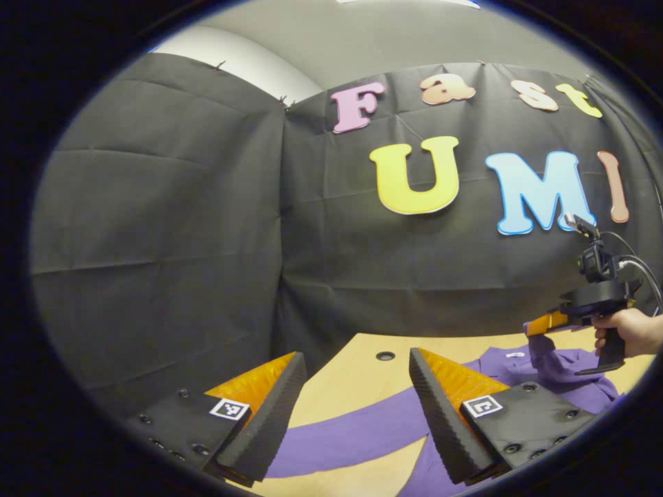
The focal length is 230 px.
Taking depth into account, the spot at pixel column 181, row 350 and the spot at pixel column 433, row 142 are 131.3 centimetres apart.
The z-distance from the camera to the spot at pixel column 481, row 391 is 6.6 centimetres.
In the real scene, the spot at pixel column 523, row 144 and the spot at pixel column 421, row 293 are separated by 74.1 centimetres, point to point.
The camera sees the spot at pixel column 347, row 299 at a depth of 88.4 centimetres.
Measured point to point, the spot at pixel column 347, row 299 and the spot at pixel column 280, row 174 are 83.6 centimetres apart.
The photo places the spot at pixel column 280, row 174 at a depth of 115.3 centimetres.
Out of the spot at pixel column 181, row 350 and the spot at pixel column 523, row 144, closest to the camera is the spot at pixel column 523, row 144.
